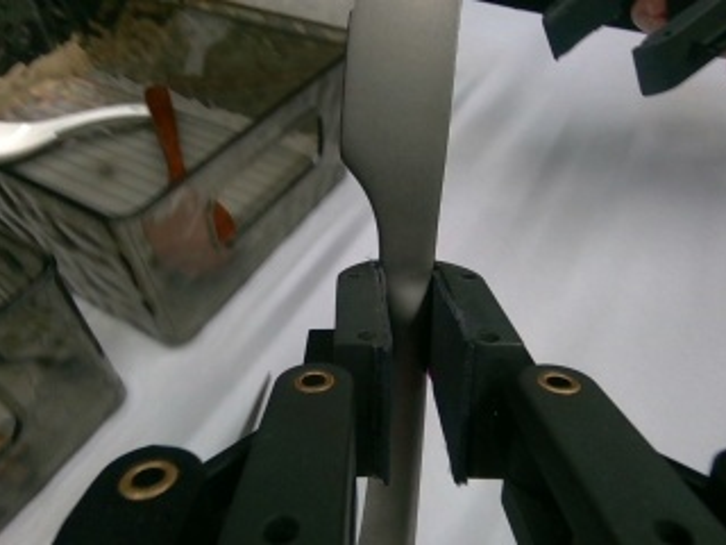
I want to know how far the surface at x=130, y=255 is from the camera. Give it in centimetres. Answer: About 17.4 centimetres from the camera.
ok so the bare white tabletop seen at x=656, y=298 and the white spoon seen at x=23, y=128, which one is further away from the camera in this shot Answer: The white spoon is deeper.
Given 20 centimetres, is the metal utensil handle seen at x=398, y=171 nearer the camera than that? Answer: Yes
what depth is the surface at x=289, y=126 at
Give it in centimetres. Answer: The surface at x=289, y=126 sits about 21.9 centimetres away.
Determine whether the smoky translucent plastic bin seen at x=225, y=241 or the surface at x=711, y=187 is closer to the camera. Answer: The nearer one is the smoky translucent plastic bin seen at x=225, y=241.
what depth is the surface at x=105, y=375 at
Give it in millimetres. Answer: Depth: 182 millimetres.
